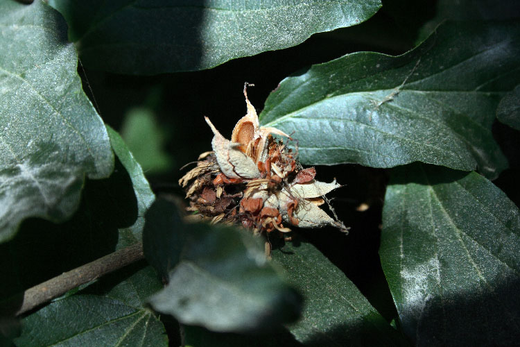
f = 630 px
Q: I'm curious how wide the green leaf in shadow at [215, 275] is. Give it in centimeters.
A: 2.5 centimeters
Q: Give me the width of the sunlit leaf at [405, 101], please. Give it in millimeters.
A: 33 millimeters
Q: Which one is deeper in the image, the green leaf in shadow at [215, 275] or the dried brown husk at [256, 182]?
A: the dried brown husk
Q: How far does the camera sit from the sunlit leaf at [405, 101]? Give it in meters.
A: 0.203 meters
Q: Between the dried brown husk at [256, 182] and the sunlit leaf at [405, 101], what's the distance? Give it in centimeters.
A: 6.0 centimeters
